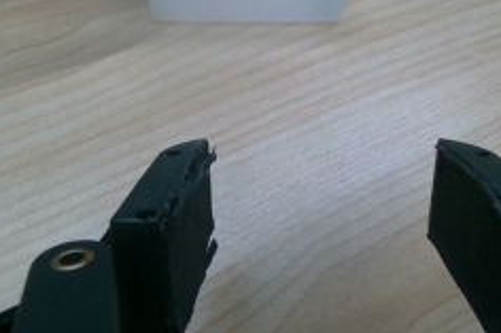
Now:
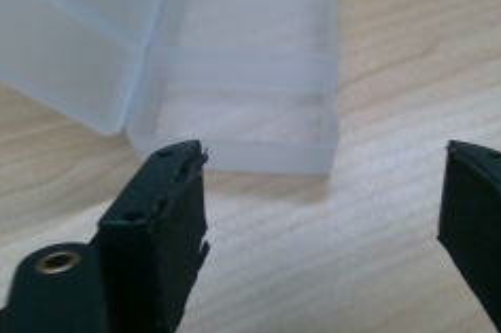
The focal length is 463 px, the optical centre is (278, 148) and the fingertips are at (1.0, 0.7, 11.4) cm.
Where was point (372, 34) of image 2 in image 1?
out of view
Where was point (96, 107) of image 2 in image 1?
out of view
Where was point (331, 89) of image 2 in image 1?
out of view
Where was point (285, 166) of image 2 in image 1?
[296, 14]
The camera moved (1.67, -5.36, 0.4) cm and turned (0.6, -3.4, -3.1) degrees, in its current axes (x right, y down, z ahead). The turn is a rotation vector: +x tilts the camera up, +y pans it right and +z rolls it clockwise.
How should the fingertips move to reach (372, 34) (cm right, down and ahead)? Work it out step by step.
In image 1: out of view, so can't triangulate
Estimated depth ≈ 20.9 cm
Right of the camera = (x - centre x) × depth / focal length = (372 - 278) × 20.9 / 463 = 4.2 cm
Down from the camera = (y - centre y) × depth / focal length = (34 - 148) × 20.9 / 463 = -5.1 cm
From the fingertips = (right, down, depth) - fingertips = (4.2, -5.1, 20.9) - (1.0, 0.7, 11.4) = (3.2, -5.8, 9.5) cm
Between the fingers? no
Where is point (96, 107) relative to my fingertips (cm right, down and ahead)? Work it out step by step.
In image 1: out of view, so can't triangulate
Estimated depth ≈ 15.5 cm
Right of the camera = (x - centre x) × depth / focal length = (96 - 278) × 15.5 / 463 = -6.1 cm
Down from the camera = (y - centre y) × depth / focal length = (107 - 148) × 15.5 / 463 = -1.4 cm
From the fingertips = (right, down, depth) - fingertips = (-6.1, -1.4, 15.5) - (1.0, 0.7, 11.4) = (-7.1, -2.1, 4.1) cm
Between the fingers? no
